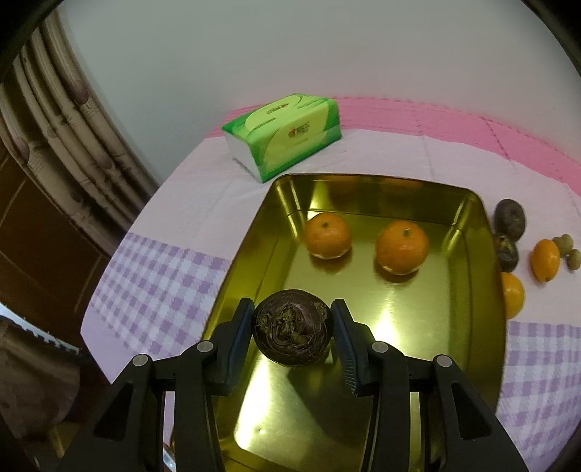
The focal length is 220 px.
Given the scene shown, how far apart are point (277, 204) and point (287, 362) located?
5.21 inches

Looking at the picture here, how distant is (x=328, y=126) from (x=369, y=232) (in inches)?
6.31

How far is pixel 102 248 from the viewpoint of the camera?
2.406 feet

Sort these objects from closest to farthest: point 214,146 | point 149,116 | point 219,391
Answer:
1. point 219,391
2. point 214,146
3. point 149,116

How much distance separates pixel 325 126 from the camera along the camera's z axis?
0.256 metres

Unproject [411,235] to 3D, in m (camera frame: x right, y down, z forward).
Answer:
(0.084, -0.008, 0.139)

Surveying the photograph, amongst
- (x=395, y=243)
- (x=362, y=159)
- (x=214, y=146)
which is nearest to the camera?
(x=395, y=243)

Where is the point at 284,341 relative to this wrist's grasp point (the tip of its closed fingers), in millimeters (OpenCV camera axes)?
(-3, 7, -38)

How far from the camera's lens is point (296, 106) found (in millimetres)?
239

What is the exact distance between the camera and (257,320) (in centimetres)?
10.2

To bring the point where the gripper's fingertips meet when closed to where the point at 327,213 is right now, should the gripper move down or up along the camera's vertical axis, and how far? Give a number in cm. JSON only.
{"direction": "up", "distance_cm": 6.0}

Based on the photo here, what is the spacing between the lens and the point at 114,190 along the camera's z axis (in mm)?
746

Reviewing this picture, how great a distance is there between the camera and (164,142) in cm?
66.1

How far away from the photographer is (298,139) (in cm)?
24.8

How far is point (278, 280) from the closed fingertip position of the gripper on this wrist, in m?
0.053

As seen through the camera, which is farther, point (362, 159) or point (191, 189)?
point (191, 189)

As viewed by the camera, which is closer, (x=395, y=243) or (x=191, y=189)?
(x=395, y=243)

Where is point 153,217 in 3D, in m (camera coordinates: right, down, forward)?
(-0.213, -0.044, 0.295)

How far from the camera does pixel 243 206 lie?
0.248m

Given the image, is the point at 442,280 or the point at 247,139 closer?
the point at 442,280

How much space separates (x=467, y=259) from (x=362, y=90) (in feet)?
1.241

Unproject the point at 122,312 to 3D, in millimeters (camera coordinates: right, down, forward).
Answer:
(-208, 82, 209)

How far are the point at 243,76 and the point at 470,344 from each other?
1.928 feet

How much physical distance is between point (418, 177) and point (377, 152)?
65mm

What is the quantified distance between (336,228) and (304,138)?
0.148 metres

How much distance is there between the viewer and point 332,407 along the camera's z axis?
0.392ft

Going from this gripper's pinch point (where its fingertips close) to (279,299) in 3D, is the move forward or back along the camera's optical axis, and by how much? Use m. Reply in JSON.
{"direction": "back", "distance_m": 0.028}
